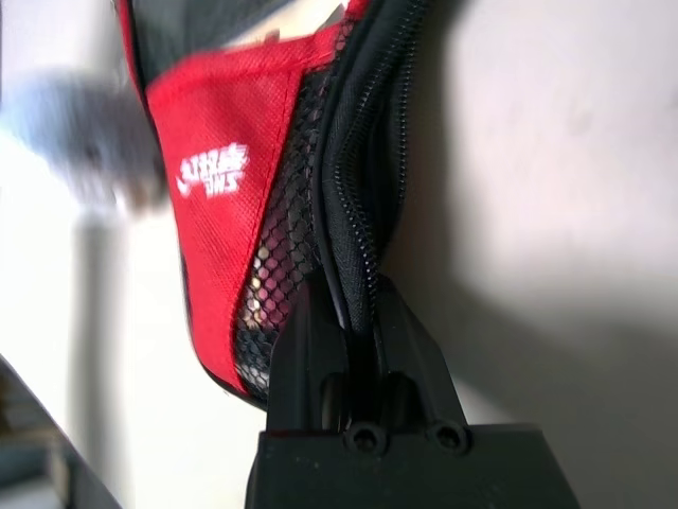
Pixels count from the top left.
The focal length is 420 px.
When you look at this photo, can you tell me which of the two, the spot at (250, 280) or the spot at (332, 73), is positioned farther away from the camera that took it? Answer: the spot at (250, 280)
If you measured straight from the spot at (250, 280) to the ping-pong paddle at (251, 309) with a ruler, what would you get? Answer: 10 mm
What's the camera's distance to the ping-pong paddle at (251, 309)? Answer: 139 mm
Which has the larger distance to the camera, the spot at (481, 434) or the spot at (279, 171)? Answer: the spot at (279, 171)
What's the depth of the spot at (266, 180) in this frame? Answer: 132 mm
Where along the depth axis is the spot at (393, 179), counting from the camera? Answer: 121 mm
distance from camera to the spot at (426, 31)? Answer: 130 mm
